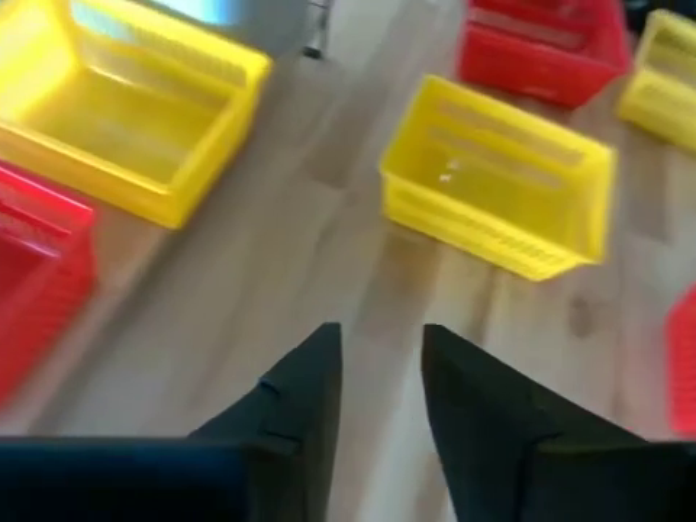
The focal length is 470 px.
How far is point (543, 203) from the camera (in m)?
0.38
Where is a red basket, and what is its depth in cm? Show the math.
Position in the image: (544, 50)
Endpoints: (460, 53), (630, 53)
Size in pixels = 630 − 460 = 170 px
Physical size ≈ 14.7 cm
Depth = focal length × physical size / size in pixels = 470 × 14.7 / 170 = 40.6 cm
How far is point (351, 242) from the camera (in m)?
0.34
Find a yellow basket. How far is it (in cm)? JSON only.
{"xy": [496, 179], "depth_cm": 39.0}
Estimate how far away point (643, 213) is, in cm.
39.9
